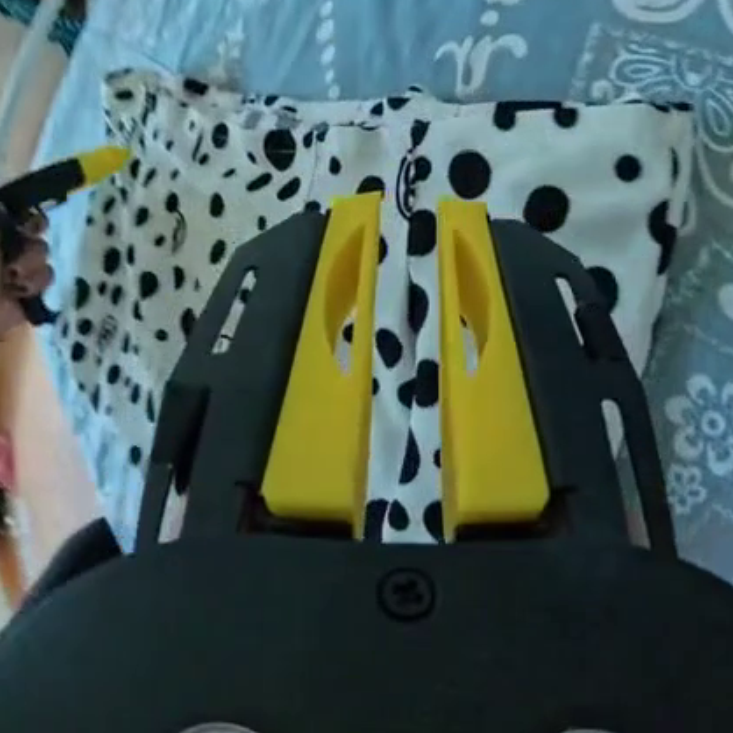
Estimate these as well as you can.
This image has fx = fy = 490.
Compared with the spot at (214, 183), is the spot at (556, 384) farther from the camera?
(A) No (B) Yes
A
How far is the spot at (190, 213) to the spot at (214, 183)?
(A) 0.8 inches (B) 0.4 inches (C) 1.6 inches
C
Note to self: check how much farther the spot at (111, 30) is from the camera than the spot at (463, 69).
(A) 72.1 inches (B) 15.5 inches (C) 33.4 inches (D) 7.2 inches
B
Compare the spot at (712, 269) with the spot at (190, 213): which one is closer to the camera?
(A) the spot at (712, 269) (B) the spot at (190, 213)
A
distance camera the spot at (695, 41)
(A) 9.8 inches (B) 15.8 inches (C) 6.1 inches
C
